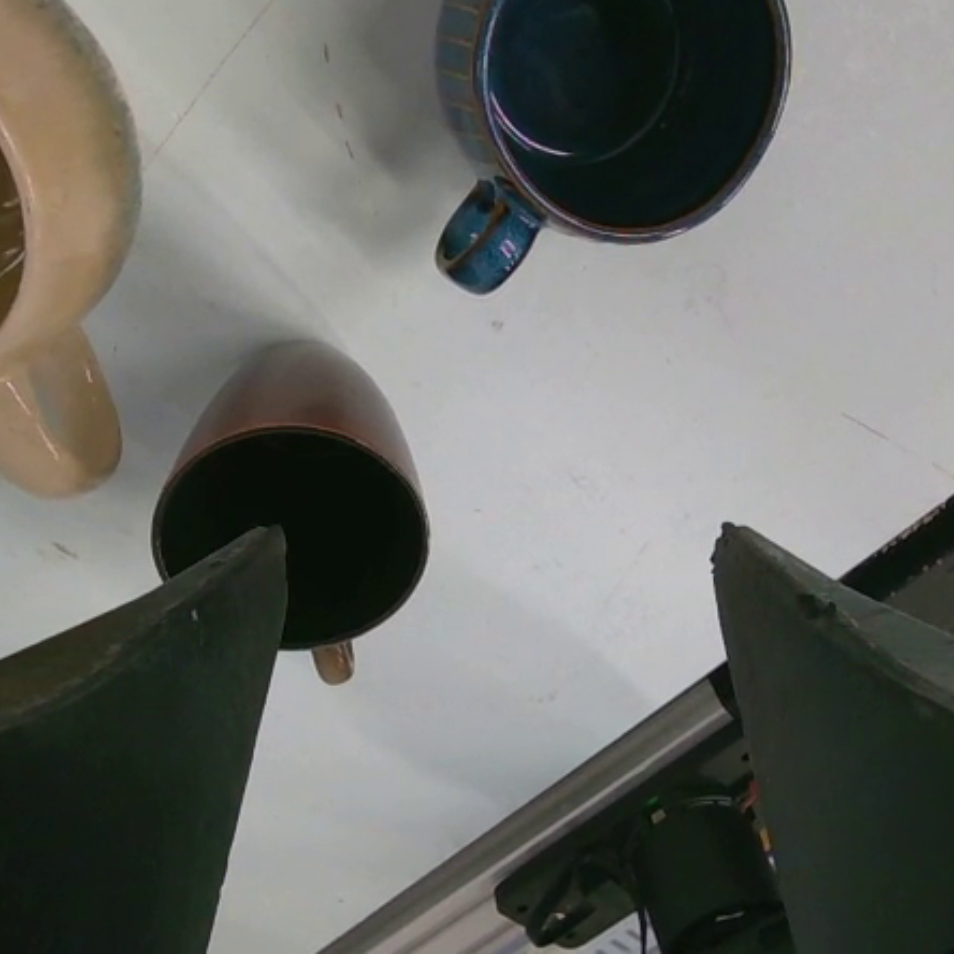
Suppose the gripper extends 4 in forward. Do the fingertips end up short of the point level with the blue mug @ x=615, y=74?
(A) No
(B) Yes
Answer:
B
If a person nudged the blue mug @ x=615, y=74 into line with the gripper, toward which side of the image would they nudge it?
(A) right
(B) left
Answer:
B
